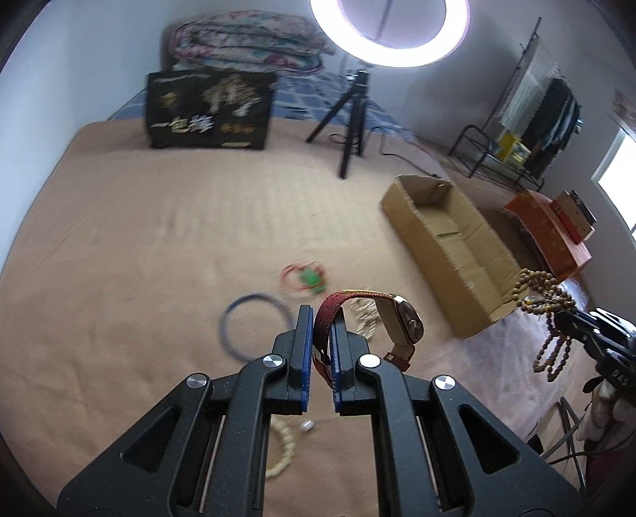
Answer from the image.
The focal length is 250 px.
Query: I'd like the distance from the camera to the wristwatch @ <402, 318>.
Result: 12 centimeters.
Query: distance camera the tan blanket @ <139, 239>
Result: 24 centimeters.
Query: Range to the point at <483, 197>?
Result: 149 centimeters.
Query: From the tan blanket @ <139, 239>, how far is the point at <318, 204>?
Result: 25 centimeters.
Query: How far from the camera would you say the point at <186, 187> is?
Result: 31 centimeters.
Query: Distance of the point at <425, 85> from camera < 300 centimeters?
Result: Yep.
